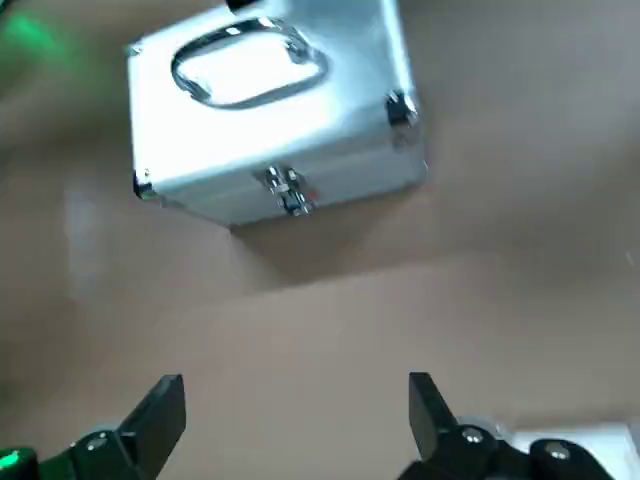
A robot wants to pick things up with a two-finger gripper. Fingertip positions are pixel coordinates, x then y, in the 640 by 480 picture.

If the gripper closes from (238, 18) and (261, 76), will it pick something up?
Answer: Yes

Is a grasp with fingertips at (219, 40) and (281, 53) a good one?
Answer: No

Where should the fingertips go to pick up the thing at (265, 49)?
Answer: [[232, 13], [234, 80]]

